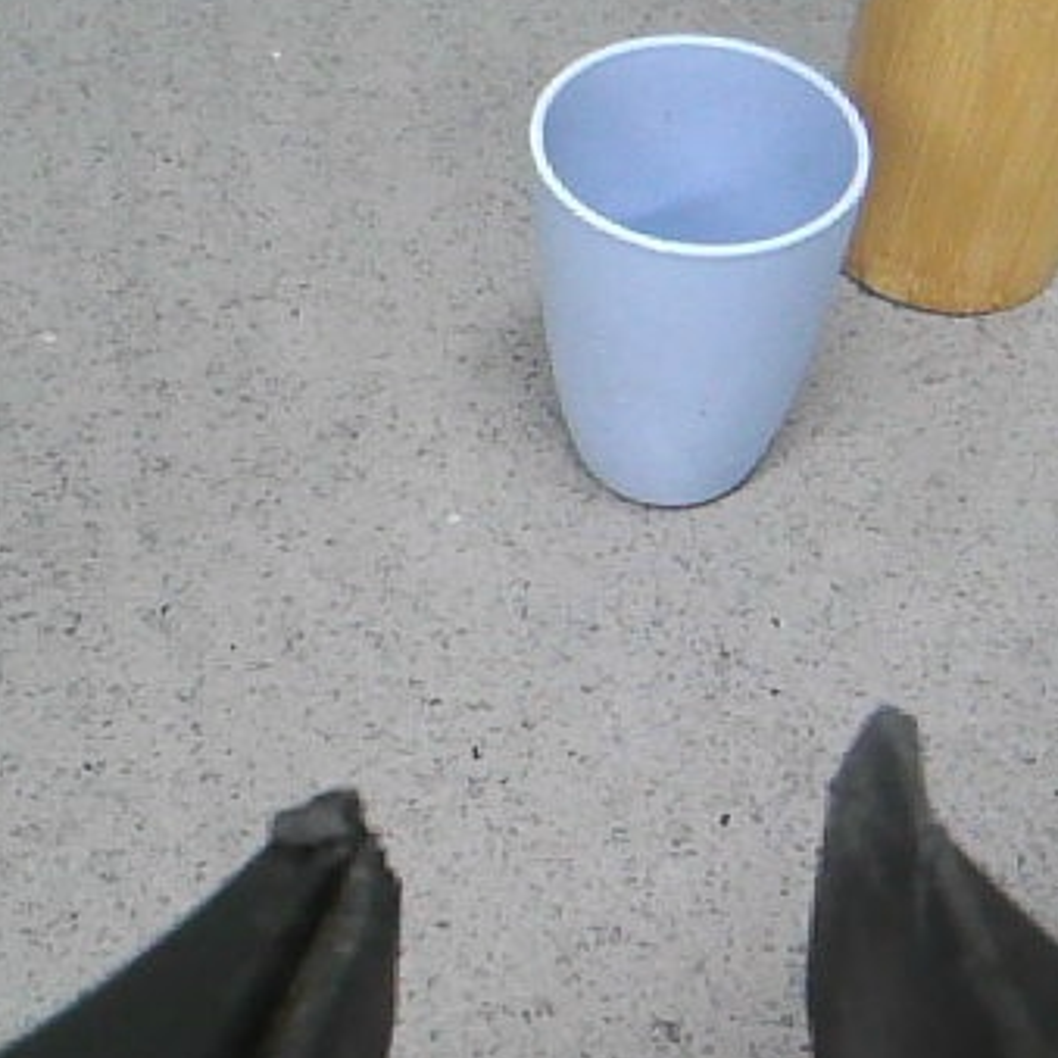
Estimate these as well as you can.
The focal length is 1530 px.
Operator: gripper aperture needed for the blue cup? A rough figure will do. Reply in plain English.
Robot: That'd be about 0.07 m.
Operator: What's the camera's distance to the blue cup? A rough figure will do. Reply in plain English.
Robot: I'd estimate 0.40 m.
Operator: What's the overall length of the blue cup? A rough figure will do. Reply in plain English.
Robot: 0.12 m end to end.
